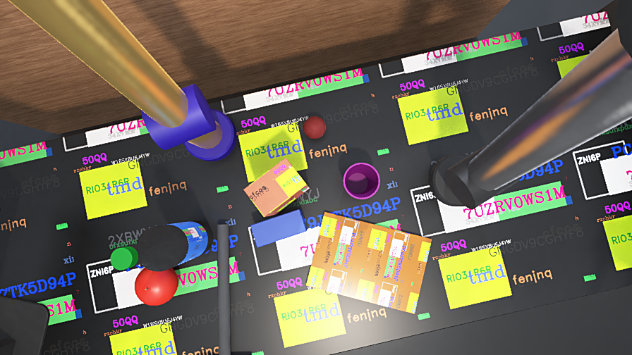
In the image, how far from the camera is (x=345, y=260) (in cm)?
78.8

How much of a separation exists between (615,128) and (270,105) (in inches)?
29.63

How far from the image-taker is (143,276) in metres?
0.733

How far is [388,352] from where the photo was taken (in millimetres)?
1372

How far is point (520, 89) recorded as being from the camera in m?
0.818

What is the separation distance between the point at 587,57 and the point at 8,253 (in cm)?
106.3

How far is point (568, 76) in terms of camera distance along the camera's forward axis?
1.112 ft

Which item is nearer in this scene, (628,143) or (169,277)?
(169,277)

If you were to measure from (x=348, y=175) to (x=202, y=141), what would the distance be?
29.5 centimetres

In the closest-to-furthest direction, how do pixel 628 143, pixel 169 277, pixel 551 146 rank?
pixel 551 146 < pixel 169 277 < pixel 628 143

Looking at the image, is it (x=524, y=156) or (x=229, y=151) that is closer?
(x=524, y=156)

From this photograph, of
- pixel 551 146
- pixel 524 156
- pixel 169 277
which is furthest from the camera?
pixel 169 277

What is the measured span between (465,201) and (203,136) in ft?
1.621

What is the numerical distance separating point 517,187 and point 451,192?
0.521ft

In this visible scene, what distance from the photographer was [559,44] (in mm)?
823

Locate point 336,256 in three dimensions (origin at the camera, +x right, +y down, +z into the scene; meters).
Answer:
(0.043, 0.167, 0.789)

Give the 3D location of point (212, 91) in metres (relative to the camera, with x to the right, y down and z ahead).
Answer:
(-0.384, -0.318, 1.383)

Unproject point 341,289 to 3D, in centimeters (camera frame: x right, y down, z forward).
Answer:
(5.4, 23.5, 78.4)

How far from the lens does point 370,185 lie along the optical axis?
0.779m

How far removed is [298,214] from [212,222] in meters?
0.198

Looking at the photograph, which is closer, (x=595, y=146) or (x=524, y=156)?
(x=524, y=156)

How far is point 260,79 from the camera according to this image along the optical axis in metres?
1.374

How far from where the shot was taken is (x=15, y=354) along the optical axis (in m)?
0.786
